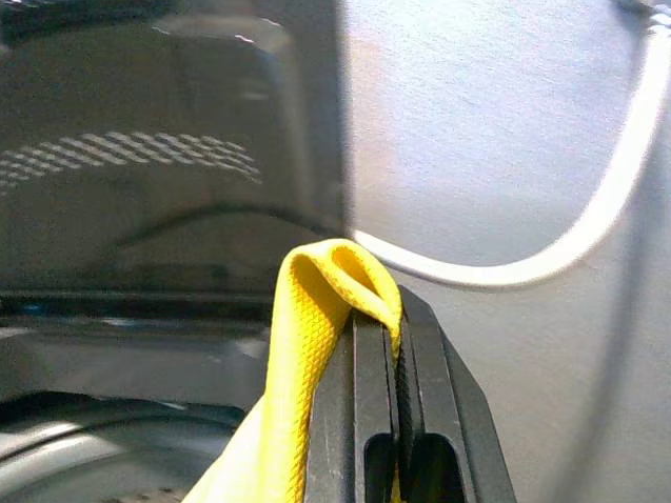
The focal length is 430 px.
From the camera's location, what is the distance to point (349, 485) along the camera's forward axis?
0.061 metres

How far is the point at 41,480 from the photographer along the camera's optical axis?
439 millimetres

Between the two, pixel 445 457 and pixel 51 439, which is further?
pixel 51 439

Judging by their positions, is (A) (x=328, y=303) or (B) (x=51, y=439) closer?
(A) (x=328, y=303)

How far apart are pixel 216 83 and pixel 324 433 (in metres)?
0.306

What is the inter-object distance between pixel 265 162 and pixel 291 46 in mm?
85

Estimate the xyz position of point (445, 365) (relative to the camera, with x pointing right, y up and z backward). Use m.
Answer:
(0.020, -0.020, -0.076)

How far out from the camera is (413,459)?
0.068 m

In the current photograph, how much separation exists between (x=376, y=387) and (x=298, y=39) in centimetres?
28.9

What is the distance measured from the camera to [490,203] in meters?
0.416

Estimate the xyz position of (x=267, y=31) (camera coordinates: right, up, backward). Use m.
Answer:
(-0.048, 0.156, -0.298)

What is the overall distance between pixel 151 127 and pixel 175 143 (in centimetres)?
2.4

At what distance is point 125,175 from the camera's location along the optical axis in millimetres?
357

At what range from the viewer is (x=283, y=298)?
0.271 ft

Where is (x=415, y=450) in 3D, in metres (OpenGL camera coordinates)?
(0.013, -0.032, -0.067)

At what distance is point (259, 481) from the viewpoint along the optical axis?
7.0 centimetres

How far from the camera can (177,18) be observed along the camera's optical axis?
12.06 inches

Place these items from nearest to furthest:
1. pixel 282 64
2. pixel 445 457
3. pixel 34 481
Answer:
pixel 445 457, pixel 282 64, pixel 34 481

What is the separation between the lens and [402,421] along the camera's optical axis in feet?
0.233

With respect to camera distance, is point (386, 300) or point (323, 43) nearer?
point (386, 300)

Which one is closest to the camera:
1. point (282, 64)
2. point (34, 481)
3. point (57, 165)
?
point (282, 64)

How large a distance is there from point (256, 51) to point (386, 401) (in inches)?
11.58
